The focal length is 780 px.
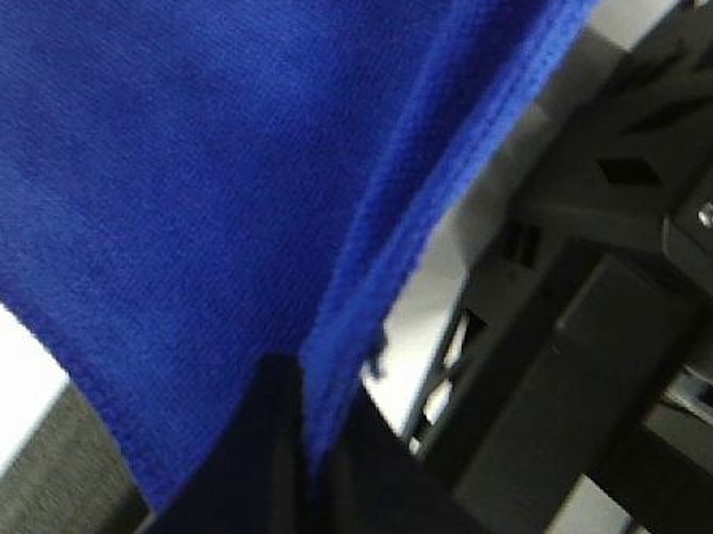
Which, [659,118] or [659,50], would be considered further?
[659,50]

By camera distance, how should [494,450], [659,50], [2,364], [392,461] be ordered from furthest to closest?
[659,50]
[494,450]
[2,364]
[392,461]

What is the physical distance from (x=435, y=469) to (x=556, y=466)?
0.190 ft

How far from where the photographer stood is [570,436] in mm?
385

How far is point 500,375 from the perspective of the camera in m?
0.38

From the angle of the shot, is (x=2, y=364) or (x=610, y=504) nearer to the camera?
(x=2, y=364)

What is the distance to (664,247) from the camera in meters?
0.30

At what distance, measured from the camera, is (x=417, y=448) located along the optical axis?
386 millimetres

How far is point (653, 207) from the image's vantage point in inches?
12.27

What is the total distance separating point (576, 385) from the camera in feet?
1.27

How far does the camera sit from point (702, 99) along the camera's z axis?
1.108 feet

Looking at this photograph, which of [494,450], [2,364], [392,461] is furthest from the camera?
[494,450]

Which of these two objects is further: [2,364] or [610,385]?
[610,385]

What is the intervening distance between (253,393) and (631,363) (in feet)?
1.10

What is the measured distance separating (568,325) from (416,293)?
0.533 feet

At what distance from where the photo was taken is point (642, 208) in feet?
1.05

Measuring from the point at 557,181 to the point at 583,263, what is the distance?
2.85 inches

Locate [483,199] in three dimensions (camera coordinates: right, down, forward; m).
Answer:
(0.084, -0.045, 0.527)

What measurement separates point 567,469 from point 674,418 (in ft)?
0.29

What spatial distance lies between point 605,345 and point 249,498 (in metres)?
0.34

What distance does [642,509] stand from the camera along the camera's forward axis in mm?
381

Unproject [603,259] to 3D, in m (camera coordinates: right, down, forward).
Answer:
(0.116, -0.004, 0.383)

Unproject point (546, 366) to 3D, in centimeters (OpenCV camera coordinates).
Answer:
(8.8, 4.6, 37.8)
